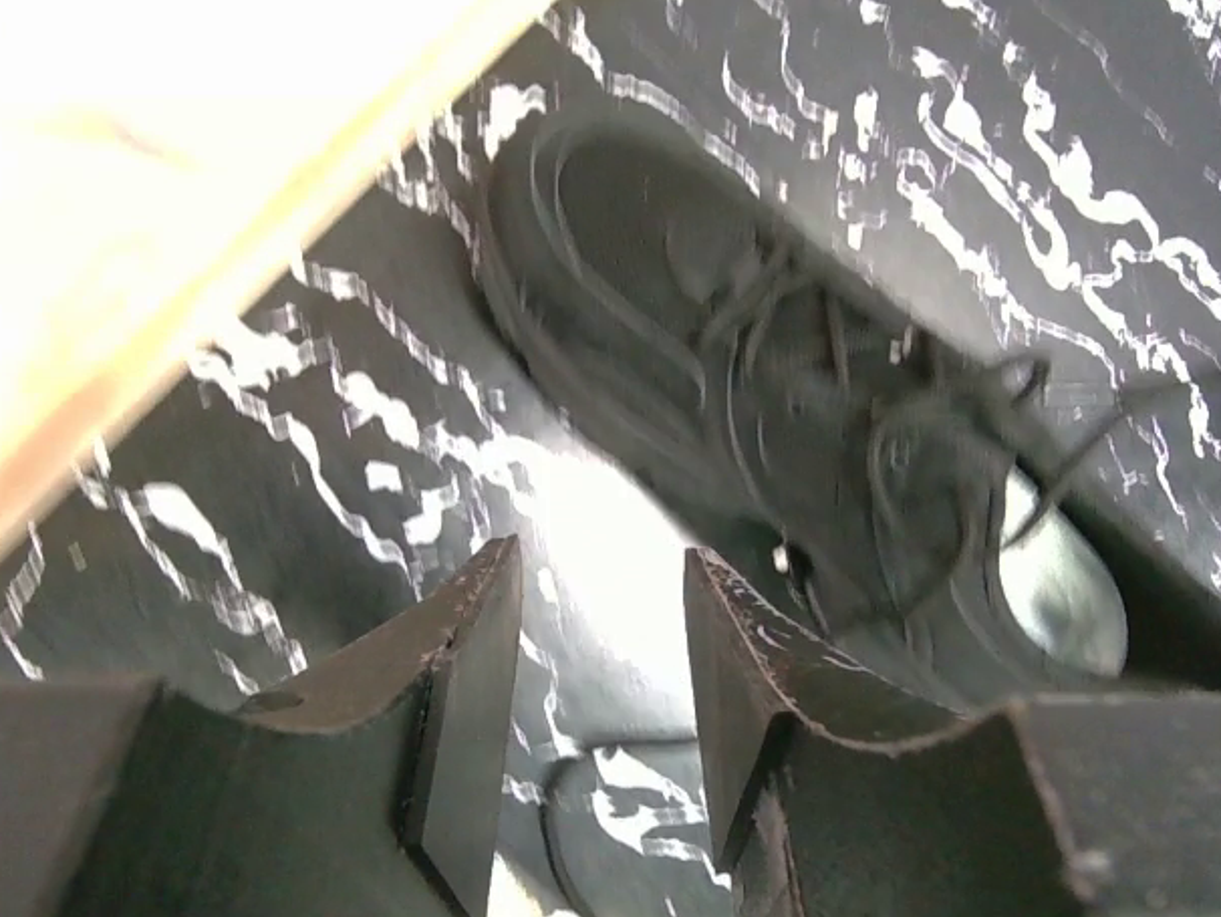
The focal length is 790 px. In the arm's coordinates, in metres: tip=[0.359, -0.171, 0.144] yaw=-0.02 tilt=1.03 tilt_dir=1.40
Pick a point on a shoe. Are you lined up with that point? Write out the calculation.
Shoe: at (710, 347)
Spot straight below the gripper: (519, 570)
Offset right in the image ≈ 0.041 m
Offset up in the image ≈ 0.062 m
Image right, in the arm's axes = (cos(yaw), sin(yaw)) = (cos(-0.02), sin(-0.02)) = (1.000, -0.020)
Image up, in the arm's axes = (-sin(yaw), cos(yaw)) = (0.020, 1.000)
Move = offset right * image right + offset up * image up = 0.041 * (1.000, -0.020) + 0.062 * (0.020, 1.000) = (0.042, 0.061) m
Goal = tip + move = (0.359, -0.171) + (0.042, 0.061) = (0.401, -0.110) m
Distance to move = sqrt(0.042^2 + 0.061^2) = 0.074 m
Lined up (within 0.02 m)? 0.074 >= 0.02, so no
